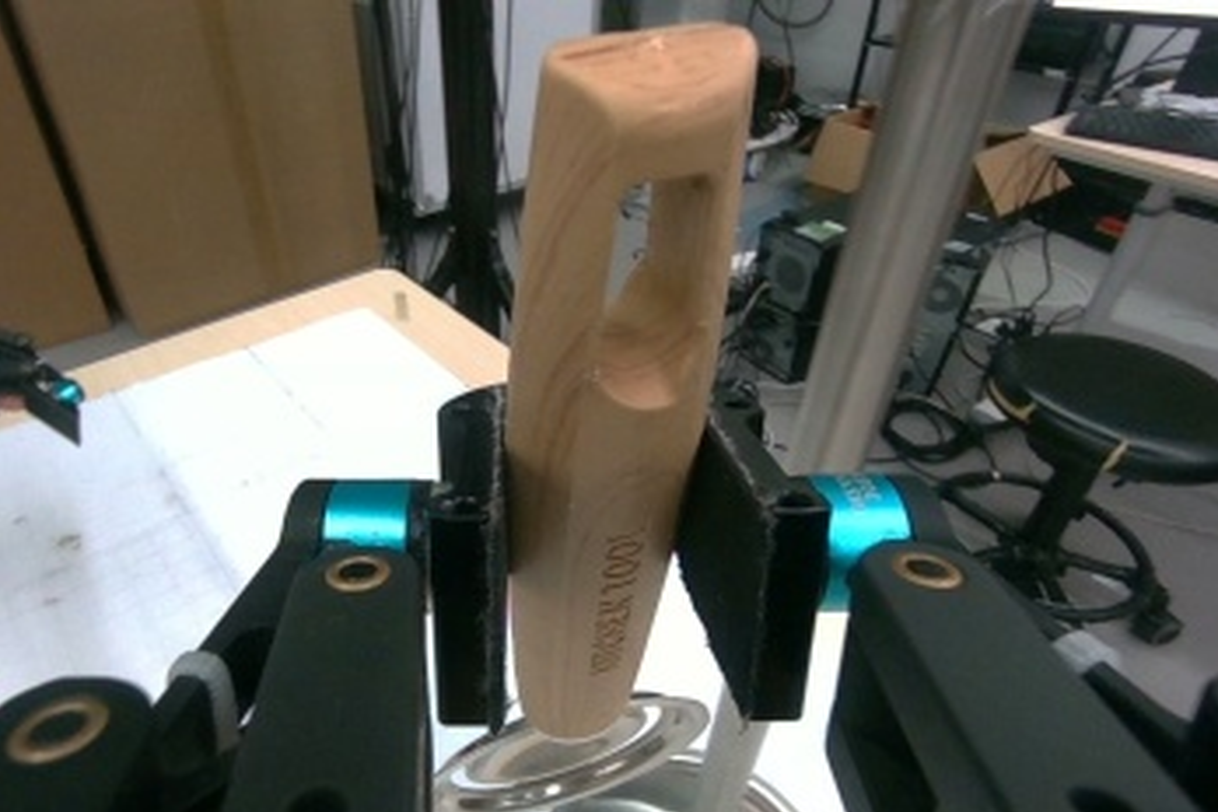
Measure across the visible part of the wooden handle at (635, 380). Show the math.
Real span ≈ 2.2 cm
Edge pixels: (512, 365), (707, 389)
Apparent span = √((707 - 512)² + (389 - 365)²) = 196 px
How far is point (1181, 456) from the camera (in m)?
0.93
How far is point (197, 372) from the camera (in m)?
0.72
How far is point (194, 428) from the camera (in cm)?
65.2
